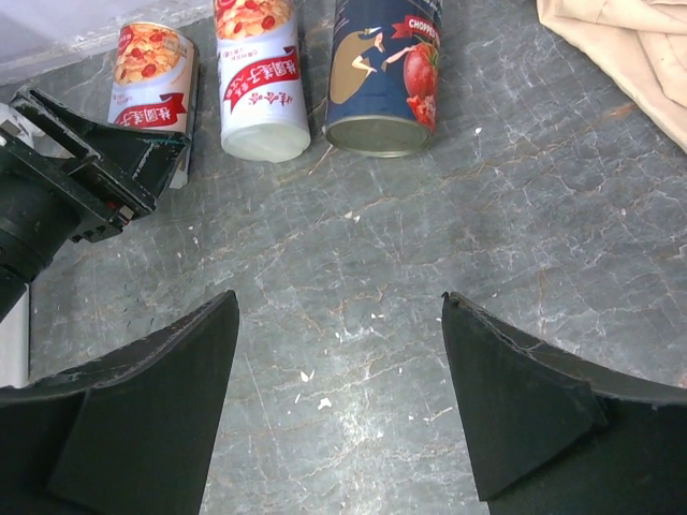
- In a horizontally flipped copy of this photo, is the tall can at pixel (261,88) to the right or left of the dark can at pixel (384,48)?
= right
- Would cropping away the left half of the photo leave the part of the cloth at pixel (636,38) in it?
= yes
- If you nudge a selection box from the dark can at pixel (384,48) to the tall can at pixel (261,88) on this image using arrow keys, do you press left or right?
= left
